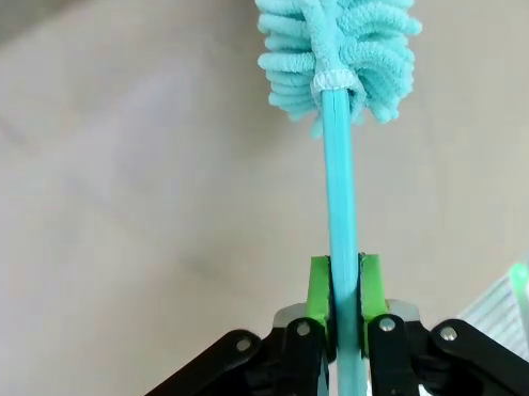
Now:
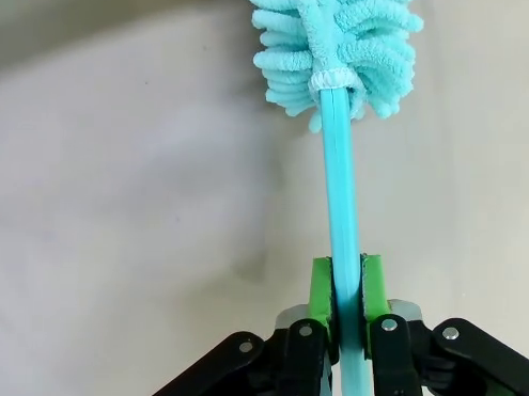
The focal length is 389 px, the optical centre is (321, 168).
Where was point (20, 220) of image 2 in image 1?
[106, 109]
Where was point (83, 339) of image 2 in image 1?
[161, 193]
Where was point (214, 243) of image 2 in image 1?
[255, 103]
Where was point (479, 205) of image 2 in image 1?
[438, 70]
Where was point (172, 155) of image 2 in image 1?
[219, 46]
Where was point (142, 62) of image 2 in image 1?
out of view
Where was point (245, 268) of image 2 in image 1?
[278, 119]
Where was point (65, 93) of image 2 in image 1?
[134, 15]
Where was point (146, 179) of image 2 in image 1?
[203, 64]
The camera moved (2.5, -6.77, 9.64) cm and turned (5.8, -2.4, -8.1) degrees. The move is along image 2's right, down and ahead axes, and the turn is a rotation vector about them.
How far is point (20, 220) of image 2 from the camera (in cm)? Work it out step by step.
Same point in image 1: (106, 109)
Lens distortion: too large to triangulate
Estimated depth ≈ 16.9 cm
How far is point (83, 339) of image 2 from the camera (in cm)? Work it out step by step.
Same point in image 1: (161, 193)
Lens distortion: too large to triangulate
Estimated depth ≈ 17.7 cm
